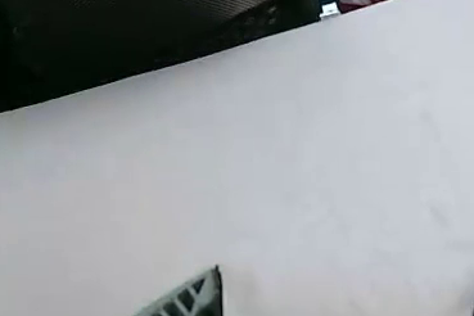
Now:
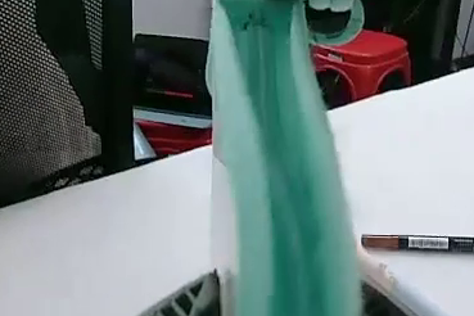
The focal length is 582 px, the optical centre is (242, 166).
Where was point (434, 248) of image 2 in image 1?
out of view
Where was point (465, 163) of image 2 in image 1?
out of view
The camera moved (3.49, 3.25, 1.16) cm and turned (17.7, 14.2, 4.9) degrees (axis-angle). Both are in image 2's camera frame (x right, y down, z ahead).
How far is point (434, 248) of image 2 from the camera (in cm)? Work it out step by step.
In image 1: out of view, so can't triangulate
Estimated depth ≈ 45.9 cm
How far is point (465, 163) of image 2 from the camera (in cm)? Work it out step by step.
In image 1: out of view, so can't triangulate
Estimated depth ≈ 58.7 cm
